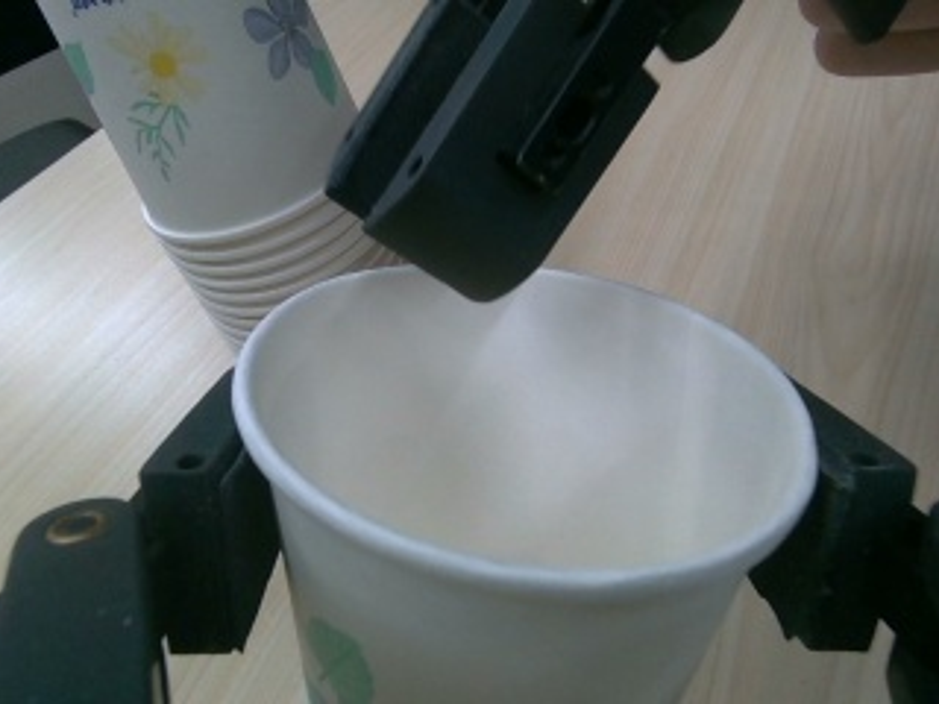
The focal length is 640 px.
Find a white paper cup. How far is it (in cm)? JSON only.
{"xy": [532, 453], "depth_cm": 9.9}
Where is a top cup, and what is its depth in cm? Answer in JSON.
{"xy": [206, 74], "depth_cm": 14.3}
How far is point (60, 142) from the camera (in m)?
1.13
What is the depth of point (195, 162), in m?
0.15
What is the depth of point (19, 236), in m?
0.41
